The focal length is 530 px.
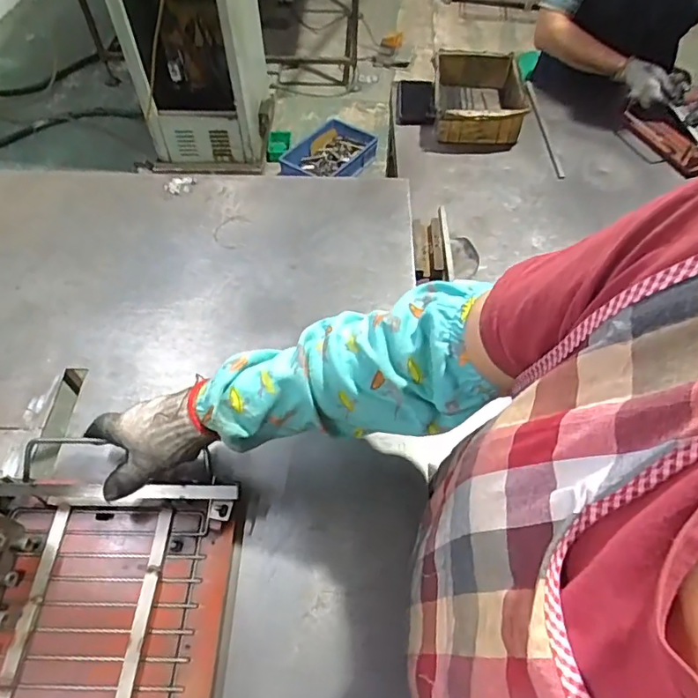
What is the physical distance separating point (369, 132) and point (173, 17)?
2.765ft

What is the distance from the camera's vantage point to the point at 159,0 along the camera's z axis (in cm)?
158.8

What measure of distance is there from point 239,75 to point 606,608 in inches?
78.84

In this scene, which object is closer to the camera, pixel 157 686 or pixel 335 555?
pixel 157 686

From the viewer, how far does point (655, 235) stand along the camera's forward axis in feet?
0.810

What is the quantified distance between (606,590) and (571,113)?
118.9cm

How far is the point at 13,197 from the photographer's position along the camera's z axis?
76.8 cm

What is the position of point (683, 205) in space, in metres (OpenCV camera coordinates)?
(0.156, -0.067, 0.245)

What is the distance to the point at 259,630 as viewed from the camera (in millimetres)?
452

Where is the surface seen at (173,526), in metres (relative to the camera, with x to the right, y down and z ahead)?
(-0.165, 0.166, 0.492)

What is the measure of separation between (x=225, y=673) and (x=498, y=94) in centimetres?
122.3

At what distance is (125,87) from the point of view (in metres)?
2.418

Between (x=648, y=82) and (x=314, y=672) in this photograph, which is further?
(x=648, y=82)

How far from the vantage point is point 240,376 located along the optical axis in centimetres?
44.1

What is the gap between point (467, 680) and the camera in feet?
0.860

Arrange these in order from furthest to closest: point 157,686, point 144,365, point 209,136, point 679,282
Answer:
point 209,136 → point 144,365 → point 157,686 → point 679,282

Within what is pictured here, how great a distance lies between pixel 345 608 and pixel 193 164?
1.943 meters

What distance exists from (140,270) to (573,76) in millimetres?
1024

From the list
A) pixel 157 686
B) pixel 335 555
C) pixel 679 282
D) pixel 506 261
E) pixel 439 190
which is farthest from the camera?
pixel 439 190

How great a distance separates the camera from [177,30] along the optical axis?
6.042 ft

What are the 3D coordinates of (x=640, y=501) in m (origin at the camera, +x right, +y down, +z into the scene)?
(0.118, 0.062, 0.213)

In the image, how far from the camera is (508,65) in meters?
1.149

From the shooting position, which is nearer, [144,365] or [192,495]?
[192,495]
